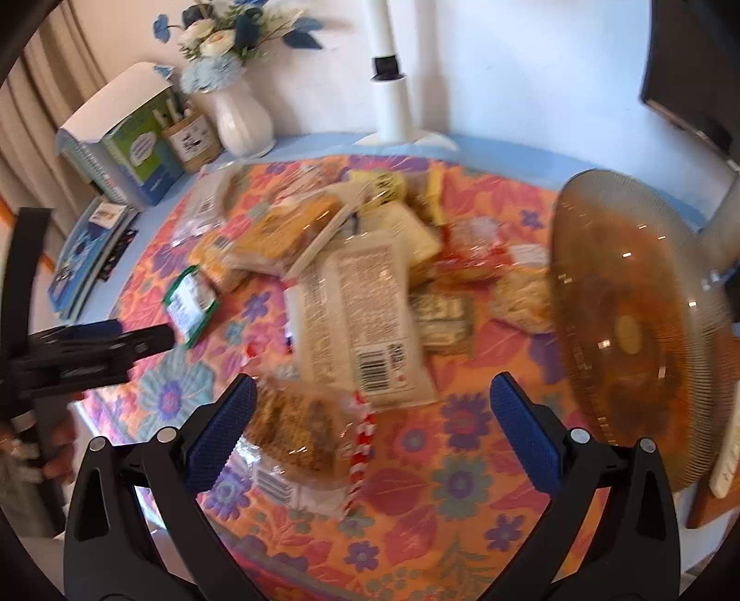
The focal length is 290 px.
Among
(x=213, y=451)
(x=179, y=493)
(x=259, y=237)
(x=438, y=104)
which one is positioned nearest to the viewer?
(x=179, y=493)

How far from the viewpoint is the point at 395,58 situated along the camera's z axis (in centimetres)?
24.7

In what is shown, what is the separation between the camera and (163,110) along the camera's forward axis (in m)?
0.385

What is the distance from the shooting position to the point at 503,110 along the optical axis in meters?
0.291

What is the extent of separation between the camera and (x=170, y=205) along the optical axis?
1.467ft

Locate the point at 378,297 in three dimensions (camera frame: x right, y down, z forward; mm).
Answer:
(7, 1, 188)

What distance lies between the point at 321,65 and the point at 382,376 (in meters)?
0.403

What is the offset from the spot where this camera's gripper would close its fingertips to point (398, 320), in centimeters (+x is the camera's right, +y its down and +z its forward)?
(1.9, -2.1, 5.5)

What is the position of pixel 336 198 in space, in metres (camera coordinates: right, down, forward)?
(-0.023, -0.074, 0.207)

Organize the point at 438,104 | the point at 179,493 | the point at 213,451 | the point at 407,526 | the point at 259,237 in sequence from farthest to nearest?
the point at 438,104 > the point at 259,237 > the point at 407,526 > the point at 213,451 > the point at 179,493

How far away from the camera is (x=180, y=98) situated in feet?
1.291

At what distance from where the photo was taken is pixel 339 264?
0.197m

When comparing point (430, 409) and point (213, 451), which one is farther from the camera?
point (430, 409)

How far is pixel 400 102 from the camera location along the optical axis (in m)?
0.291

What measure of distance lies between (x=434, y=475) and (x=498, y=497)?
0.053 metres

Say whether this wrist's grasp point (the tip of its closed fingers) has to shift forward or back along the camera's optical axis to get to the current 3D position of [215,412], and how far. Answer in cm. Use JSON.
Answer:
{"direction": "back", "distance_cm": 5.2}

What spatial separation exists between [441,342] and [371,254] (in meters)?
0.080

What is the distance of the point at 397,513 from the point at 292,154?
19.15 inches

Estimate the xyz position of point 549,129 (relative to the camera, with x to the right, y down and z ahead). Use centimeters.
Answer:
(25.2, -22.9, 28.3)

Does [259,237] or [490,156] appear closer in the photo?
[259,237]

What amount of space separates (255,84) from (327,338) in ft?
1.410

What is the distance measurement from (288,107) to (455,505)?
0.547 m

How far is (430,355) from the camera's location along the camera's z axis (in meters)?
0.207

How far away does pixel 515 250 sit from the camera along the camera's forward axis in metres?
0.197

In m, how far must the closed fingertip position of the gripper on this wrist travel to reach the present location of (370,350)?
0.058

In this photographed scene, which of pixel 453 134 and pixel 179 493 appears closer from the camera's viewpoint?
pixel 179 493

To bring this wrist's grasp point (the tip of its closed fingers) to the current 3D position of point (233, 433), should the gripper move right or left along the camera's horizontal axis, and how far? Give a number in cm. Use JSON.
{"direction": "left", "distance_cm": 4.9}
